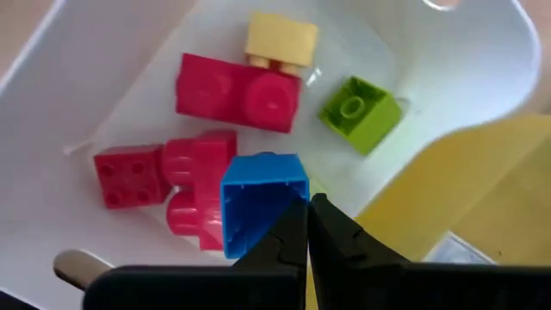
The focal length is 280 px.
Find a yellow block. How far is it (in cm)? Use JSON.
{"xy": [281, 39], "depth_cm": 13.0}
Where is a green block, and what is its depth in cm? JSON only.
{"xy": [360, 113], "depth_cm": 14.7}
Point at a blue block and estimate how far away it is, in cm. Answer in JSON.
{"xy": [264, 181], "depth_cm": 10.5}
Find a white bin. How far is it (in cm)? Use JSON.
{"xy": [87, 96], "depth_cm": 13.5}
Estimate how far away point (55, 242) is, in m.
0.14
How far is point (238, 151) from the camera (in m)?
0.17
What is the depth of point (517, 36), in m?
0.10
